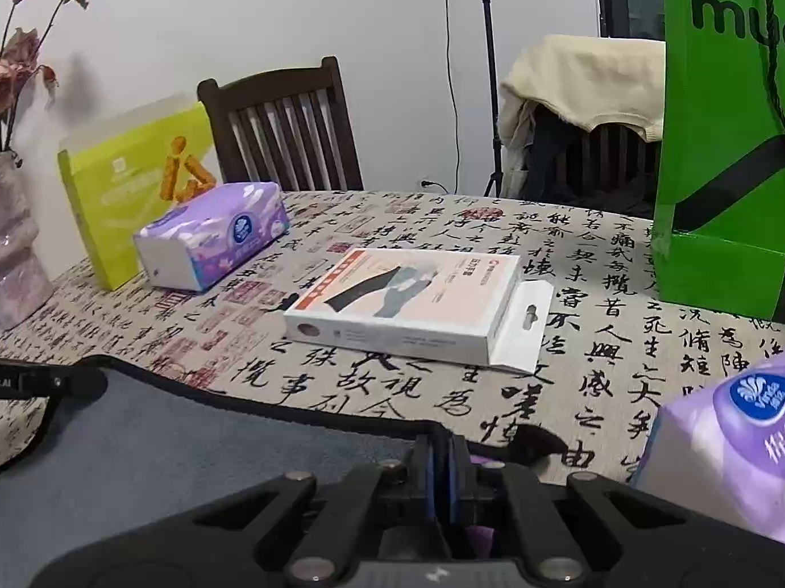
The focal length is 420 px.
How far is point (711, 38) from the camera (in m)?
0.161
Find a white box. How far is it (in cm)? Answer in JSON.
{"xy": [439, 305], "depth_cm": 24.2}
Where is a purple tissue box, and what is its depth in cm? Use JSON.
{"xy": [208, 236], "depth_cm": 32.8}
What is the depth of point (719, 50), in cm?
16.3
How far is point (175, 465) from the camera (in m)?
0.174
